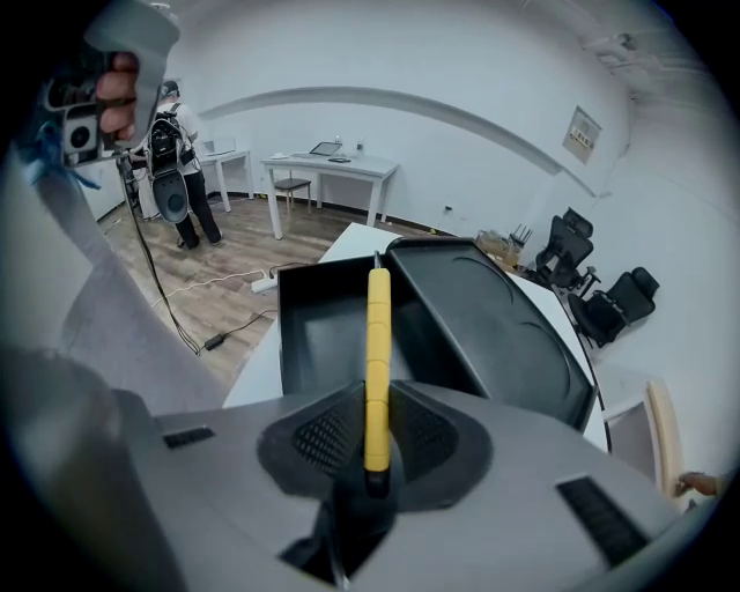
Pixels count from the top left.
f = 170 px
**Depth of point (236, 164) from the viewer in centimeters? No need to be exact. Tell me briefly.**
It's about 166 cm away.

**How far back from the lens is point (382, 175) in centimeters? No need to be exact. Tell me briefly.**
Estimated at 94 cm.

**How distant is point (260, 172) from point (382, 175) in centimeters? No need to be exact. Tell me briefly.**
Roughly 197 cm in a straight line.

**In terms of distance to the camera, which is greater: point (260, 172) or point (332, 301)? Tell me briefly.**
Point (260, 172).

